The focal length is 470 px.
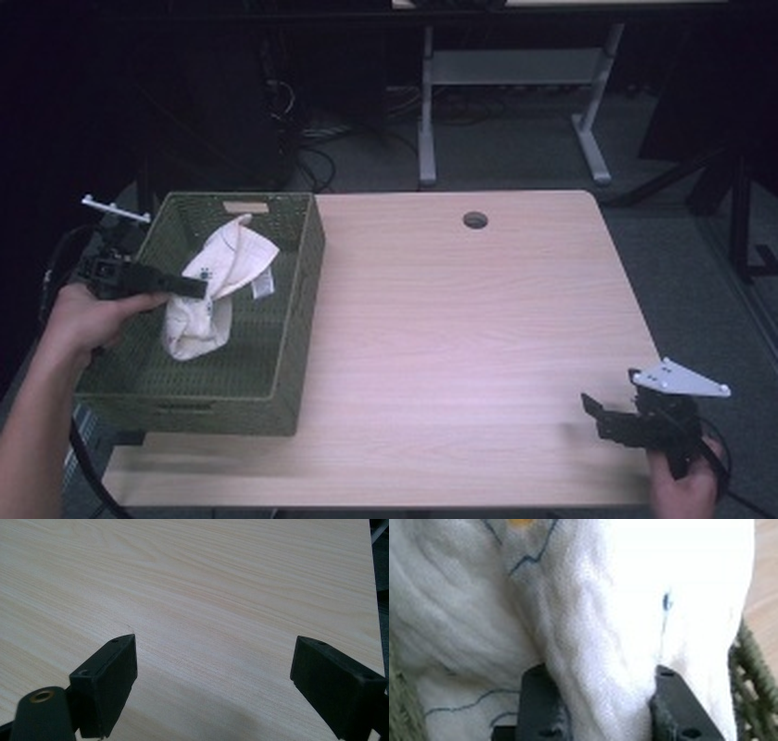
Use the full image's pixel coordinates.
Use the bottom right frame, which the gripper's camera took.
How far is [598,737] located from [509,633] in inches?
1.29

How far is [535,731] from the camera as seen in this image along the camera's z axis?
0.256 ft

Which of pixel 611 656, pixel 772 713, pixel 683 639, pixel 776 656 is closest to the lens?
pixel 611 656

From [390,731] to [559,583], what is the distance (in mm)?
182

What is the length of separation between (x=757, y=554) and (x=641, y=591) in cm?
36.0

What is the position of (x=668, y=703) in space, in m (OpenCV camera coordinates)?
(0.015, 0.013, 0.087)

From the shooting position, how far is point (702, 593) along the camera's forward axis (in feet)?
0.386

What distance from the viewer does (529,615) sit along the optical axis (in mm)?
96

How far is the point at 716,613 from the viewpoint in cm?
12.2

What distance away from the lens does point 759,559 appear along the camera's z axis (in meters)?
0.419

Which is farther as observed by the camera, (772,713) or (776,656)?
(776,656)

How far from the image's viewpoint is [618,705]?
0.086m

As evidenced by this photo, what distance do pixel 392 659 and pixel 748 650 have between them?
0.578ft

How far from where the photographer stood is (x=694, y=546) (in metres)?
0.113

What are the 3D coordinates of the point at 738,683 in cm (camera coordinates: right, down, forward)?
(6.8, 2.4, 21.3)

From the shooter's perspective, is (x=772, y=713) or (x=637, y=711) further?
(x=772, y=713)

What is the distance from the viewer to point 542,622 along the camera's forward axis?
91 millimetres

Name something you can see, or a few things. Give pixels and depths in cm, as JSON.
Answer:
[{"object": "cloth", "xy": [607, 552], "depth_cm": 8.8}]
